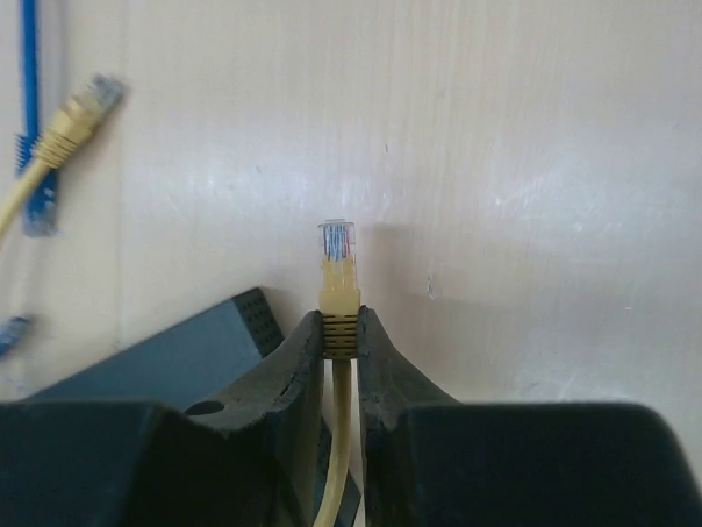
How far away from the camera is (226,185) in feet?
0.610

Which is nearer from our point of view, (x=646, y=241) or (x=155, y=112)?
(x=646, y=241)

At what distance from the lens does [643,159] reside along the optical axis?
155 millimetres

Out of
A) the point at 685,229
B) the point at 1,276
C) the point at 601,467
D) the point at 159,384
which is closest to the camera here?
the point at 601,467

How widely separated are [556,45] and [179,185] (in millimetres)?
152

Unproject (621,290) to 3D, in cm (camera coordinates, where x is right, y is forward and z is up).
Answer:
(9.6, 16.1, -1.0)

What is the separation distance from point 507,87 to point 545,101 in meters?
0.014

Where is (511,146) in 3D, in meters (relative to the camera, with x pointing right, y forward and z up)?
(0.058, 0.163, 0.042)

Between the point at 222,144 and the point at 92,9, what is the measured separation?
0.261 feet

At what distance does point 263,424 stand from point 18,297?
0.685 ft

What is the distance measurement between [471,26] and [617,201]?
8.1 centimetres

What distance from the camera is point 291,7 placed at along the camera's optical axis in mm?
172

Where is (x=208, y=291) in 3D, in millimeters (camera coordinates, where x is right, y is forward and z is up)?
(-60, 193, -12)

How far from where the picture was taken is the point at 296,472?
7.9 cm

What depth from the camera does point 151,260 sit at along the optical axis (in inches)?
7.75

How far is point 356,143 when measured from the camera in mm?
174

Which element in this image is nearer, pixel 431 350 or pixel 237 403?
pixel 237 403

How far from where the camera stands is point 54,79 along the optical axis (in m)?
0.196

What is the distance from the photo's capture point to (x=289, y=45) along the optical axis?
0.572 feet

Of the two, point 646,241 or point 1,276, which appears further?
point 1,276

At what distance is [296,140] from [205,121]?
0.039 m

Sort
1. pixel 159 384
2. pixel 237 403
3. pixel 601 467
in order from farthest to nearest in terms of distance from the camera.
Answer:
pixel 159 384 → pixel 237 403 → pixel 601 467

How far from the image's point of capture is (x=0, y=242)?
20.9 centimetres
